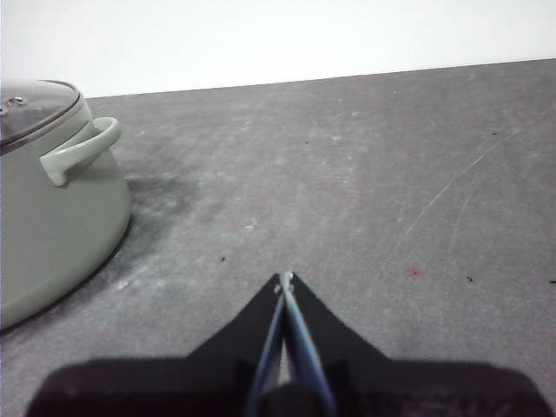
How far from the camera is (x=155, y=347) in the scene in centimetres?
27.2

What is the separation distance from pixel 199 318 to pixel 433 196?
0.24m

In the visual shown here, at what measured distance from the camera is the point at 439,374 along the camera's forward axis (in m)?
0.06

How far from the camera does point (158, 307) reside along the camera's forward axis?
305mm

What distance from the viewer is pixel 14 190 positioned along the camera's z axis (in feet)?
0.86

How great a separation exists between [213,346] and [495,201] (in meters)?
0.34

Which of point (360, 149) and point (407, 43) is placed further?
point (407, 43)

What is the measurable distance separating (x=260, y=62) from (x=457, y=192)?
52.6 cm

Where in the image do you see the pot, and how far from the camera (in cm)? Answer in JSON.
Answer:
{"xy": [52, 226], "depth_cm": 28.7}

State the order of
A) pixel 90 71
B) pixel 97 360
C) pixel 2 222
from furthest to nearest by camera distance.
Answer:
pixel 90 71
pixel 2 222
pixel 97 360

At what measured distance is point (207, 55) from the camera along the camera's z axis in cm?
78.6

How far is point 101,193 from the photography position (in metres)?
0.33

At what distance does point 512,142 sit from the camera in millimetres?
433

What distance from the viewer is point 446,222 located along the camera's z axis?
1.100 ft

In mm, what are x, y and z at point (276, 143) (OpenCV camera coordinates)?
(-11, -86, 529)

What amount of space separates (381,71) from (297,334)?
70.9 centimetres

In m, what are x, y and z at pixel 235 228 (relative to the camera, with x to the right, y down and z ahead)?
(-0.047, 0.021, 0.377)

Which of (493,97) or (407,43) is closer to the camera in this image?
(493,97)
